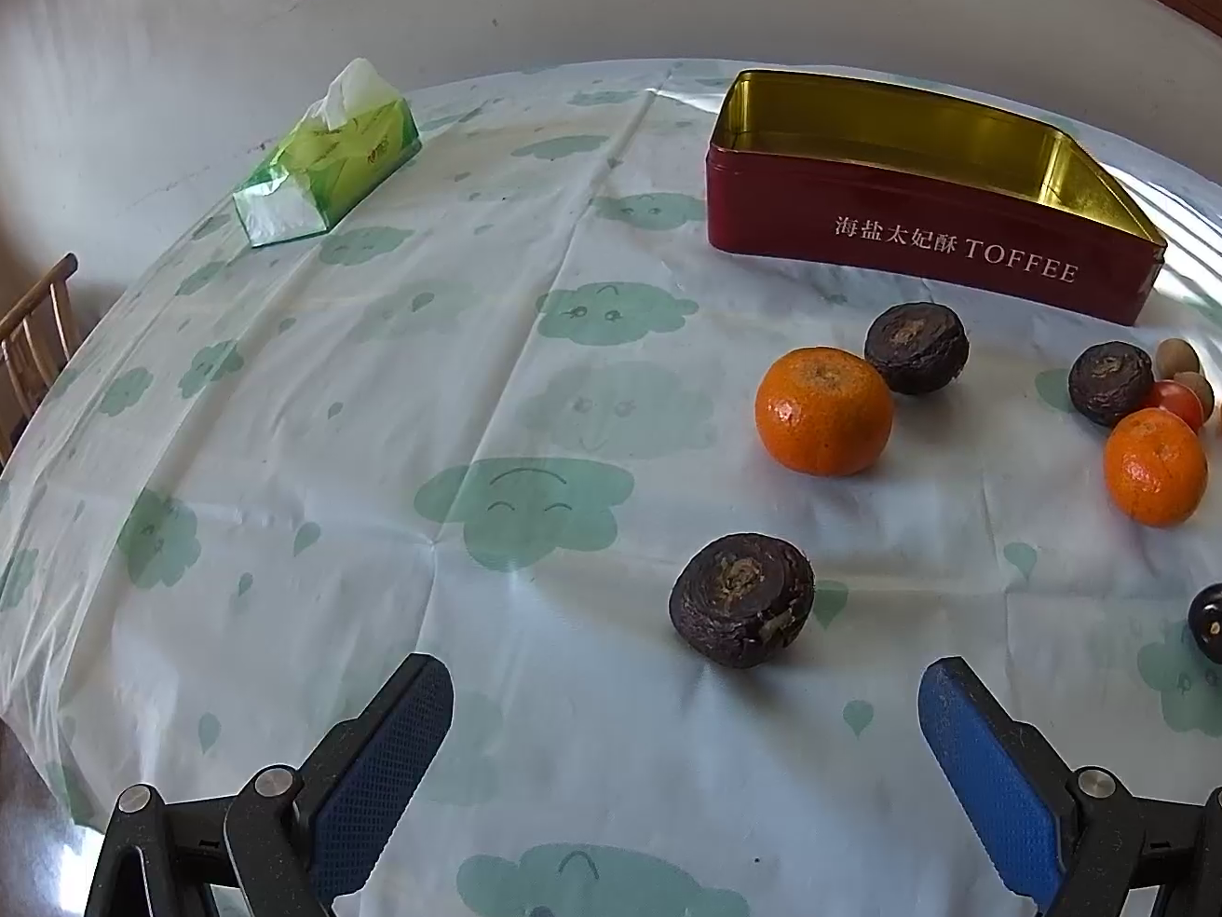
How much jaw opening does the dark wrinkled round fruit at (740, 601) require in metres? 0.032 m
Check which of the dark wrinkled round fruit at (740, 601) and the green tissue pack is farther from the camera. the green tissue pack
